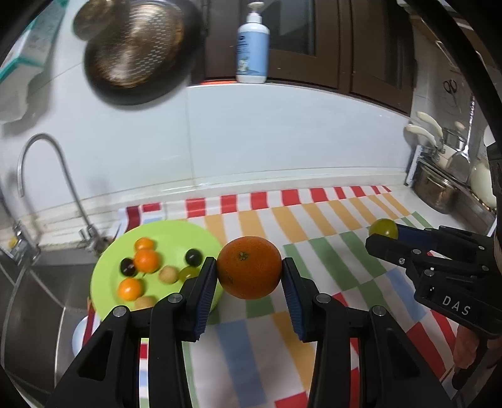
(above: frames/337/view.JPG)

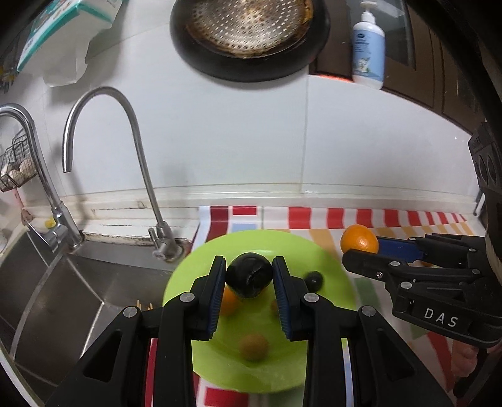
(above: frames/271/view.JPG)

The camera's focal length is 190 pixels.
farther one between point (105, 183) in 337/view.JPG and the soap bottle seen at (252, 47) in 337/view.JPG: point (105, 183) in 337/view.JPG
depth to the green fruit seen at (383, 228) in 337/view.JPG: 134 millimeters
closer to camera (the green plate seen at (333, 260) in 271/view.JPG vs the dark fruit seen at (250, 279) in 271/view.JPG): the dark fruit
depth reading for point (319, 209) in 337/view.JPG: 410 millimeters
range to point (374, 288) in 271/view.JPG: 209 millimeters
